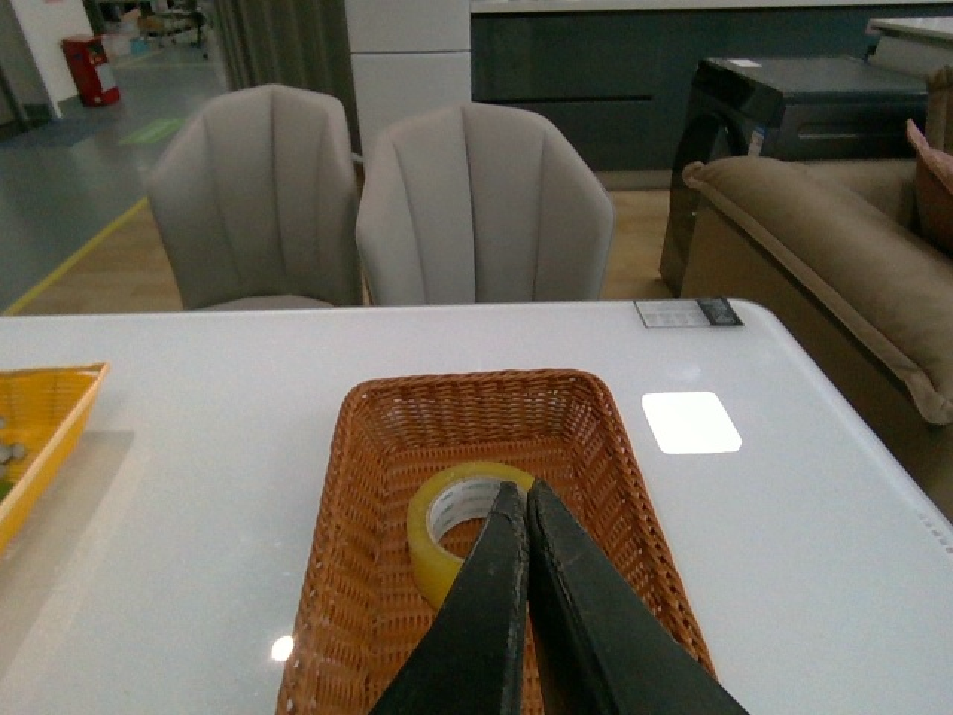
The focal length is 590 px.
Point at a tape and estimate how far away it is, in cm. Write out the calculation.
Location: (457, 495)
Edges: (412, 570), (493, 463)
Size in pixels = sqrt((493 - 412)**2 + (570 - 463)**2) = 134 px
Actual size ~ 10.3 cm
Depth = focal length * actual size / size in pixels = 590 * 10.3 / 134 = 45.4 cm
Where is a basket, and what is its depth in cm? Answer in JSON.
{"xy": [551, 423], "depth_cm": 57.1}
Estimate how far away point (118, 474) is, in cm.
56.2
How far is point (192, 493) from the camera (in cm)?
54.2
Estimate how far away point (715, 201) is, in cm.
149.1
